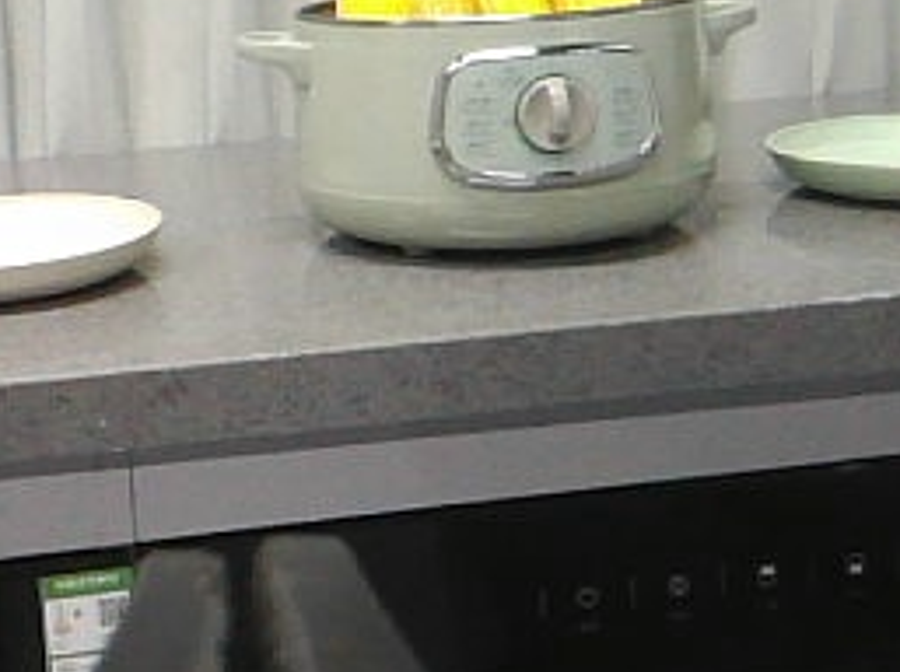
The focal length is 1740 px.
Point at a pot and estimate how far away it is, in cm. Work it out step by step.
Location: (471, 127)
Edge pixels: (297, 134), (710, 108)
Apparent size = √((710 - 297)² + (134 - 108)²) = 414 px
Actual size ≈ 22.6 cm
Depth = focal length × actual size / apparent size = 1740 × 22.6 / 414 = 95.0 cm
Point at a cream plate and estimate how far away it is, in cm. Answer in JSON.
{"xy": [828, 159], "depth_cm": 103.4}
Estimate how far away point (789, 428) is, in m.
0.851
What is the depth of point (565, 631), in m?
0.858
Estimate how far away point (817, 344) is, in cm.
83.1
